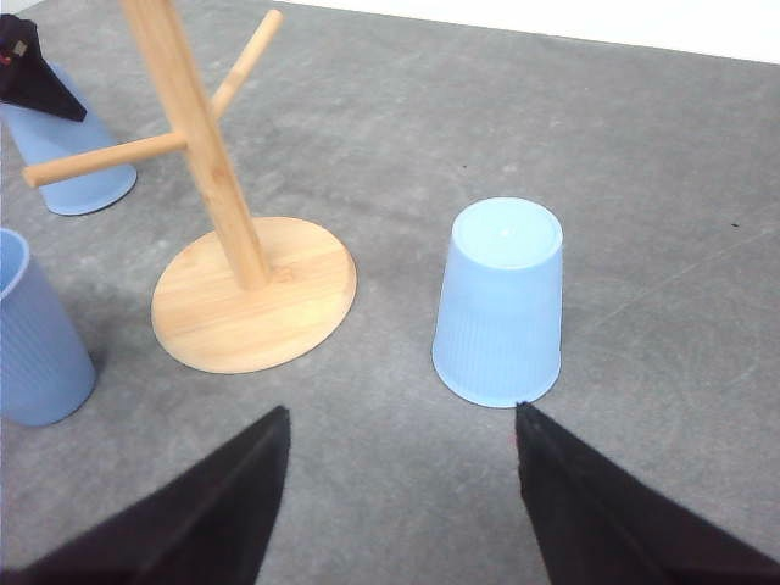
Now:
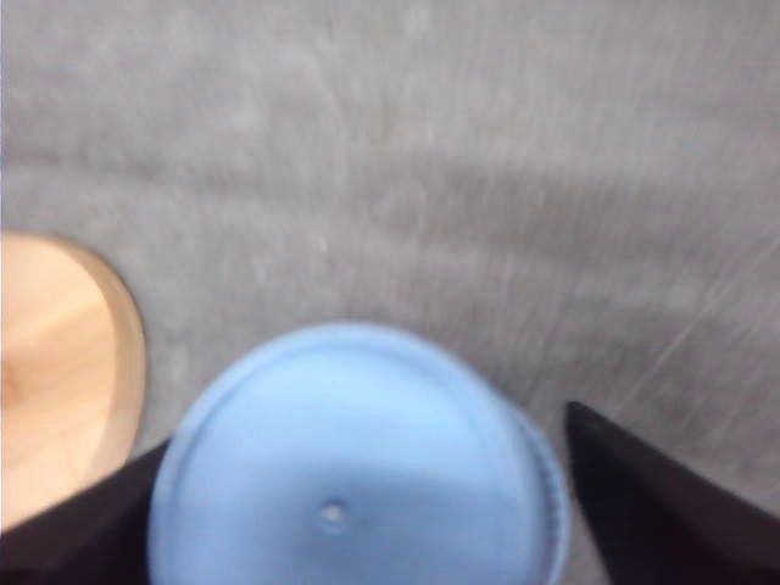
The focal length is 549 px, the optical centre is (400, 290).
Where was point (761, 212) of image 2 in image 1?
[667, 267]
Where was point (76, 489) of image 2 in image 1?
[322, 320]
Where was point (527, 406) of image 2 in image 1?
hidden
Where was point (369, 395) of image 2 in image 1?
[519, 212]
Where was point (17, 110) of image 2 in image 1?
[291, 171]
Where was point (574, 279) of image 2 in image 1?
[576, 279]
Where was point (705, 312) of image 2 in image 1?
[636, 299]
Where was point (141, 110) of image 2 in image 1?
[361, 183]
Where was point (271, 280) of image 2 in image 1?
[424, 259]
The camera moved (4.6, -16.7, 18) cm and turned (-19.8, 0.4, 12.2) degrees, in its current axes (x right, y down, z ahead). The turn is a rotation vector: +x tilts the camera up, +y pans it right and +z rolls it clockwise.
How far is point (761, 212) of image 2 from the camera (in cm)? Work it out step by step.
In image 1: (667, 267)
Lens distortion: small
Without the rotation = (667, 267) rotated by (19.8, -0.4, -12.2) degrees = (655, 4)
Parallax in y = 4 − 212 = -208 px
Pixels from centre = 4 − 290 = -286 px
Depth = (focal length × move down − pixels from centre × move ahead) / parallax = (549 × (-16.7) − (-286) × 18) / (-208) = (-9168.3 − (-5148)) / (-208) = -4020.3 / (-208) = 19.3 cm
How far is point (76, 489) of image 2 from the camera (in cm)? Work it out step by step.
In image 1: (322, 320)
Lens distortion: small
Without the rotation = (322, 320) rotated by (19.8, -0.4, -12.2) degrees = (303, 144)
Parallax in y = 144 − 489 = -345 px
Pixels from centre = 144 − 290 = -146 px
Depth = (focal length × move down − pixels from centre × move ahead) / parallax = (549 × (-16.7) − (-146) × 18) / (-345) = (-9168.3 − (-2628)) / (-345) = -6540.3 / (-345) = 19.0 cm
